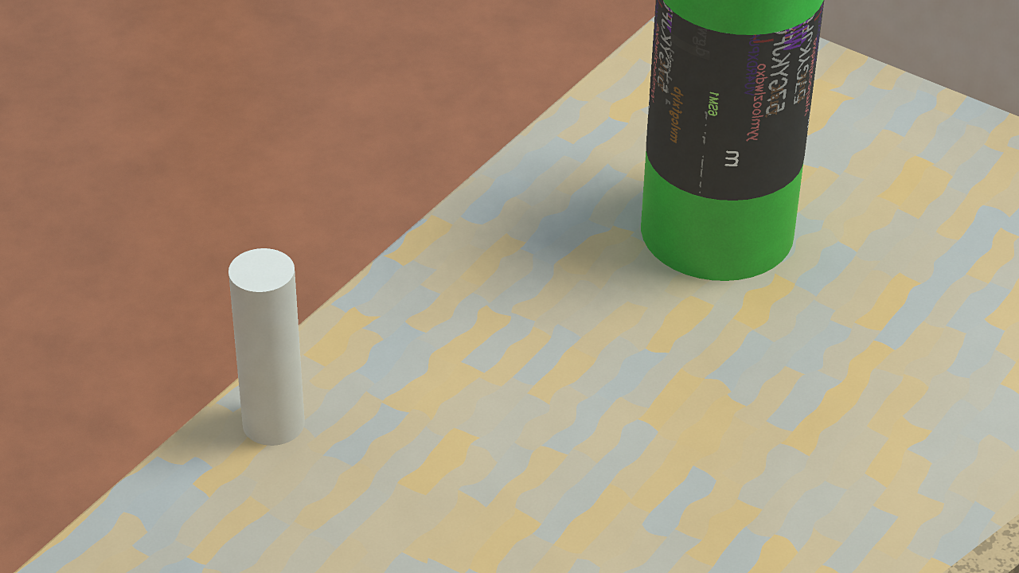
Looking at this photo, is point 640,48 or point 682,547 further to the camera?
point 640,48

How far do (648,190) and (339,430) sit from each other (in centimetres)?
15.6

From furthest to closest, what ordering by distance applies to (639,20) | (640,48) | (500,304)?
(639,20), (640,48), (500,304)

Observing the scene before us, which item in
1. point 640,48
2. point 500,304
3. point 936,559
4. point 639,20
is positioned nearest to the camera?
point 936,559

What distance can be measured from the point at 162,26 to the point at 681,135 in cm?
172.1

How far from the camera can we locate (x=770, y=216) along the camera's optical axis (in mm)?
862

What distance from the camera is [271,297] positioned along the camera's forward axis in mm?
763

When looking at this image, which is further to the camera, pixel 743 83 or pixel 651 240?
pixel 651 240

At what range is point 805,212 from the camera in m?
0.908

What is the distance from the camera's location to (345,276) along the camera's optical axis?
2.189 m

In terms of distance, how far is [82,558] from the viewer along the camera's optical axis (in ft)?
2.524

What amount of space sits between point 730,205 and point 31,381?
1333 mm

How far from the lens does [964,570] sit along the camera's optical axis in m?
0.612

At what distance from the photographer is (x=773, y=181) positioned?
850 mm

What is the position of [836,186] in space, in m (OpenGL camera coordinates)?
(0.131, 0.040, -0.921)

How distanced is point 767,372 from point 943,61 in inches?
12.77

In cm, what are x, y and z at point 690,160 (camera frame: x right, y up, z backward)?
(6.7, 4.6, -84.4)

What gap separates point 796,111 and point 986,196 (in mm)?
122

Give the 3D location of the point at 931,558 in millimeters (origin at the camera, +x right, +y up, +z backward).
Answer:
(142, -92, -774)

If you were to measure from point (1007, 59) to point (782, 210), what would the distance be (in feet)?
0.885

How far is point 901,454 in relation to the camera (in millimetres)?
810

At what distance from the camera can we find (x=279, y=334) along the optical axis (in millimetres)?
776
